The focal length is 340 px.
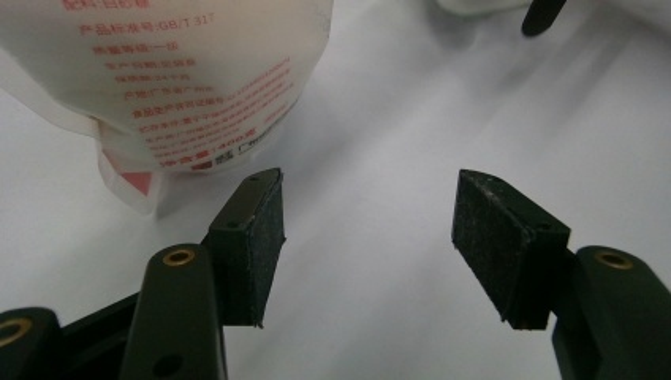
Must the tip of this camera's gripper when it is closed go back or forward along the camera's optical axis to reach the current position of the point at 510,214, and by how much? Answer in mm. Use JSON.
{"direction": "back", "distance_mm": 34}

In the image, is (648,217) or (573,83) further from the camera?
(573,83)

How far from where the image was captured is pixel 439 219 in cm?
17.8

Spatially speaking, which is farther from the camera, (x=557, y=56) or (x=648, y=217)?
(x=557, y=56)

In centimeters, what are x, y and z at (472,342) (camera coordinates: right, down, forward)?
(6.4, 7.1, 16.0)

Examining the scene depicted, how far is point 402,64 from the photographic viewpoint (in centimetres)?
20.9

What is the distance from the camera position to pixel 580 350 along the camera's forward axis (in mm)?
62

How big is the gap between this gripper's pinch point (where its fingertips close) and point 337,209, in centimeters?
5.9

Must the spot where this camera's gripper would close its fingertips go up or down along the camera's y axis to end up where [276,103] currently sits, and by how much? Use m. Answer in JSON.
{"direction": "up", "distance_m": 0.035}

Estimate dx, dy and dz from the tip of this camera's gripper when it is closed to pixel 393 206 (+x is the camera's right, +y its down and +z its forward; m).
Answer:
(0.020, 0.006, 0.064)

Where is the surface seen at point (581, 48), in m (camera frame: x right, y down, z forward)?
(0.174, -0.100, 0.241)

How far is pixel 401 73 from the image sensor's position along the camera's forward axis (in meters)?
0.206

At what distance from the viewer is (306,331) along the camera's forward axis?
0.147m

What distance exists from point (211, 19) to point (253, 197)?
0.140 ft

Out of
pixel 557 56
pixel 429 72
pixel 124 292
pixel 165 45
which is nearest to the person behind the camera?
pixel 165 45

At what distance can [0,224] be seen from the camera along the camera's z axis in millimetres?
140

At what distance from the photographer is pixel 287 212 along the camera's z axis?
0.539 feet

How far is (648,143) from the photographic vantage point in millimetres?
222

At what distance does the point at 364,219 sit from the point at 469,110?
9.7 cm

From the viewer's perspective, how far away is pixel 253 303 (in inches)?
2.98

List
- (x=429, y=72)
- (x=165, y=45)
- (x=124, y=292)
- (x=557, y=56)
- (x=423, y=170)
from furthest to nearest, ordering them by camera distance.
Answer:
1. (x=557, y=56)
2. (x=429, y=72)
3. (x=423, y=170)
4. (x=124, y=292)
5. (x=165, y=45)

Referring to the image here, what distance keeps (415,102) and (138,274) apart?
0.166 meters

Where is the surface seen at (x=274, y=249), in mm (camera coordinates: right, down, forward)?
(-17, 16, 95)

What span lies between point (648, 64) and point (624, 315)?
28.6 cm

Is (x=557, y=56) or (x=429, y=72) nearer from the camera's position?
(x=429, y=72)

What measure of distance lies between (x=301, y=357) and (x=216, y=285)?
0.095 m

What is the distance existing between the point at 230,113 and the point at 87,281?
0.095 meters
